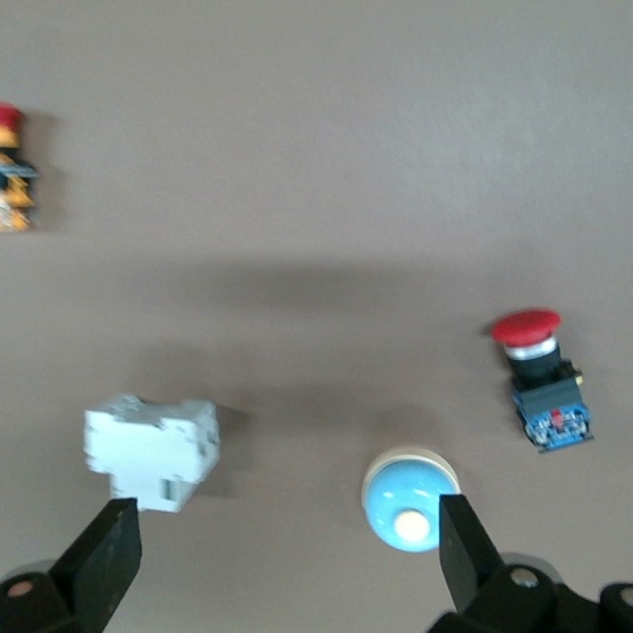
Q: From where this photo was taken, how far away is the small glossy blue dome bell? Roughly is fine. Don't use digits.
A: three hundred fifteen millimetres
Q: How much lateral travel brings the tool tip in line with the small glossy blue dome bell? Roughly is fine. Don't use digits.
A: right sixty-four millimetres
